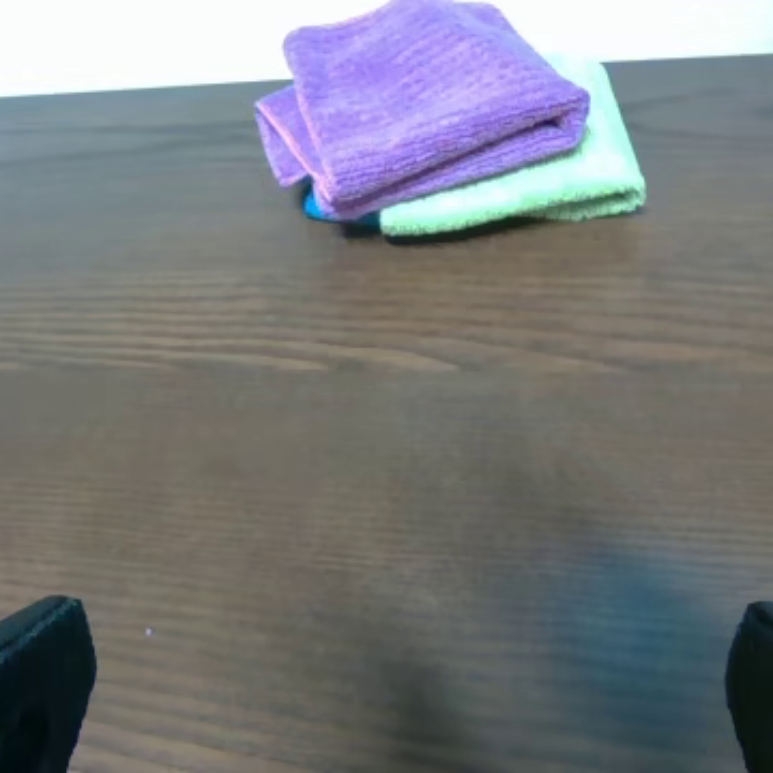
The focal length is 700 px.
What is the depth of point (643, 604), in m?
0.235
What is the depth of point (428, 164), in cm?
35.8
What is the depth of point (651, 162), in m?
0.435
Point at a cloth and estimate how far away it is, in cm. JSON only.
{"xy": [424, 106], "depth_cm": 36.1}
